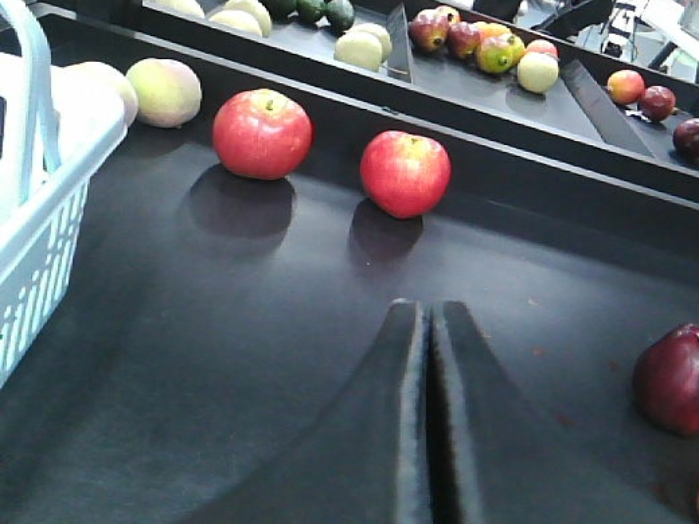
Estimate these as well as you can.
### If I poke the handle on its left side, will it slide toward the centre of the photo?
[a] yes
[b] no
[a] yes

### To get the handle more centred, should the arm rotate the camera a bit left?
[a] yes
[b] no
[a] yes

